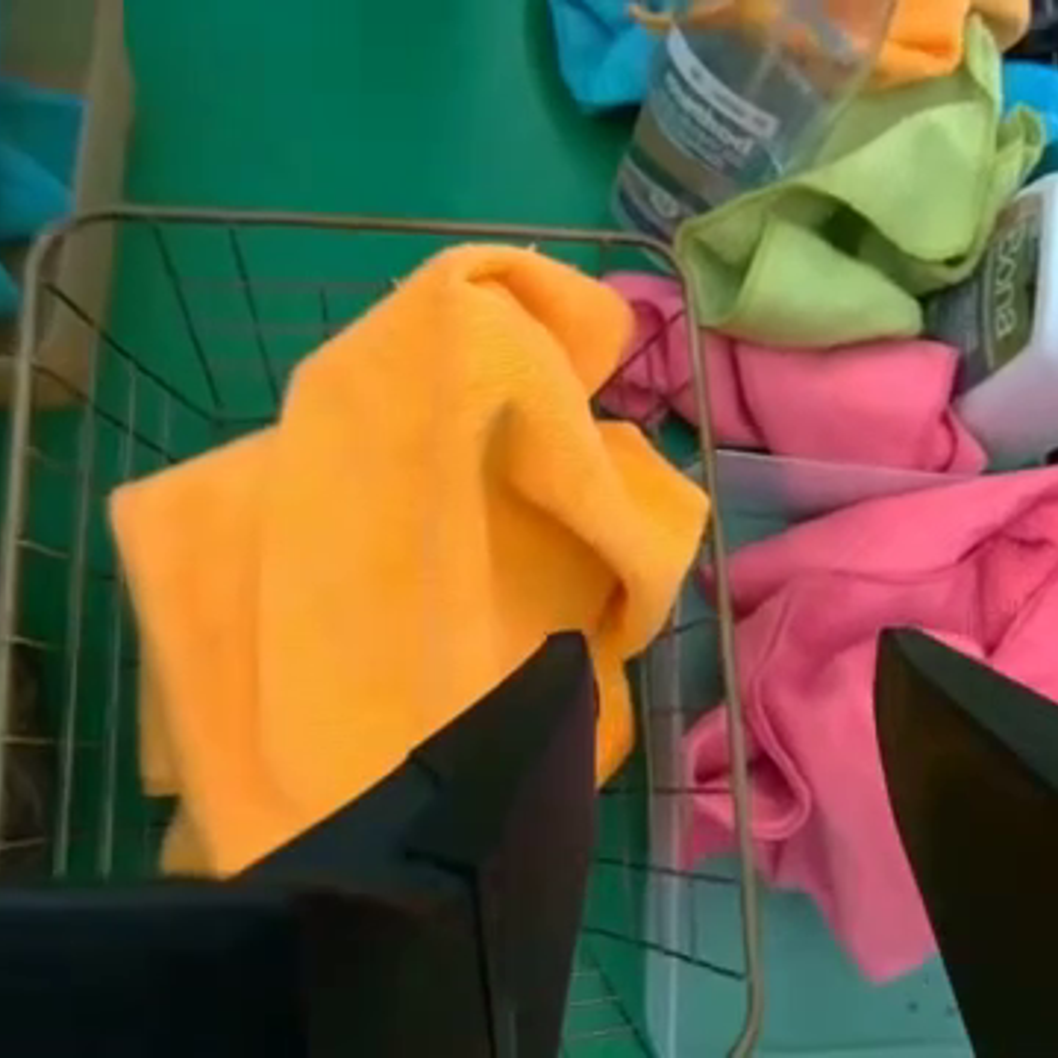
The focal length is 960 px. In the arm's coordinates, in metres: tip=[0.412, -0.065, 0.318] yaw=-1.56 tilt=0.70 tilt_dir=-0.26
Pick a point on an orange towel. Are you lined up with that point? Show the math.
Orange towel: pixel (392, 559)
Going straight down, the gripper lands at: (501, 792)
Error right in the picture ~ -0.048 m
Error up in the picture ~ 0.069 m
Picture right, in the arm's axes = (cos(yaw), sin(yaw)) = (cos(-1.56), sin(-1.56)) = (0.011, -1.000)
Picture up, in the arm's axes = (-sin(yaw), cos(yaw)) = (1.000, 0.011)
Move = error right * picture right + error up * picture up = -0.048 * (0.011, -1.000) + 0.069 * (1.000, 0.011) = (0.068, 0.049) m
New position = tip + move = (0.412, -0.065) + (0.068, 0.049) = (0.480, -0.016) m
Distance to move = sqrt(0.068**2 + 0.049**2) = 0.084 m
Lined up (within 0.02 m)? 0.084 >= 0.02, so no
